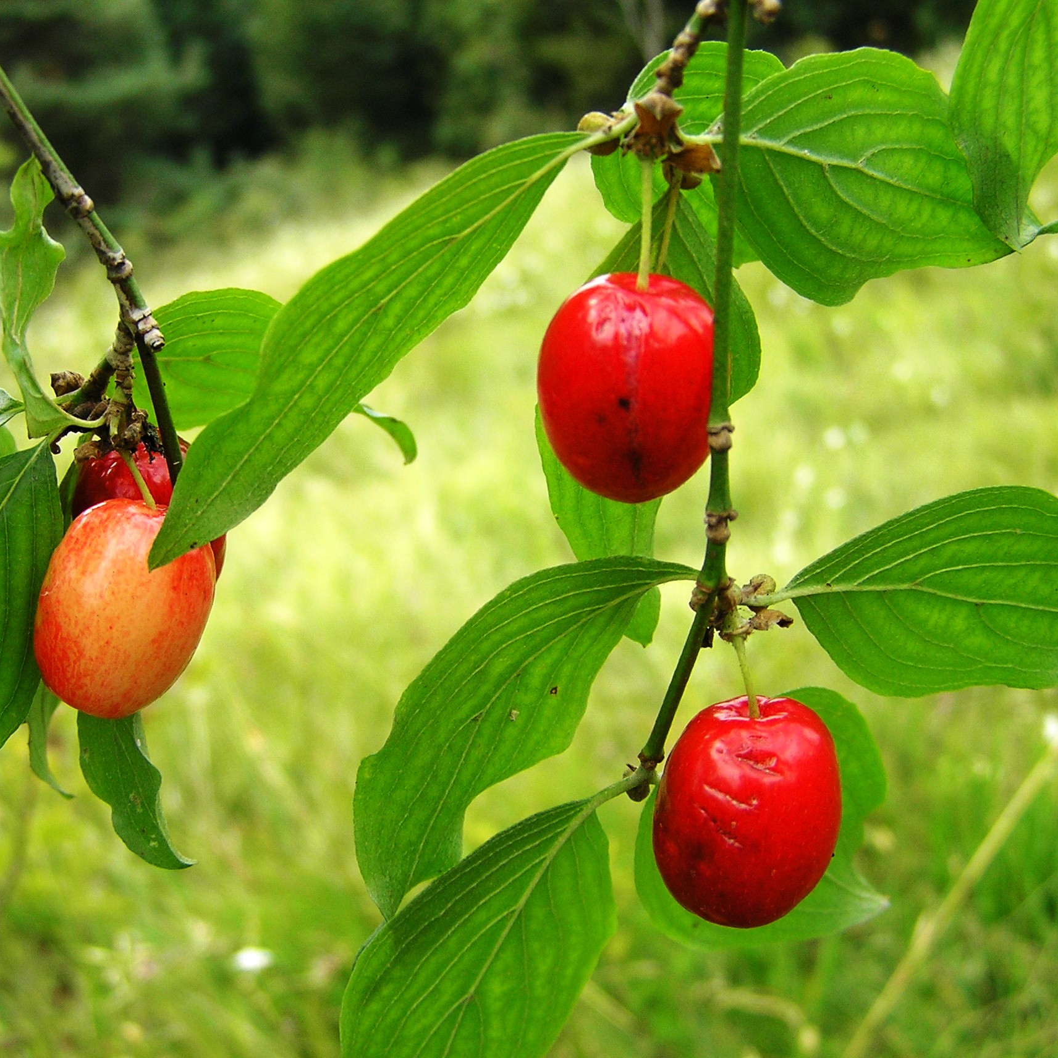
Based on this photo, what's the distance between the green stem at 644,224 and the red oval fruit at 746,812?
0.047 metres.
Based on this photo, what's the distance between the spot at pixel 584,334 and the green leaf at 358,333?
0.017 metres.
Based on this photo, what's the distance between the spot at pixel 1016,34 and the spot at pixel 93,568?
0.085 metres.
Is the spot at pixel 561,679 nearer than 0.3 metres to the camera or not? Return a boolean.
True
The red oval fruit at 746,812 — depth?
0.128 metres.
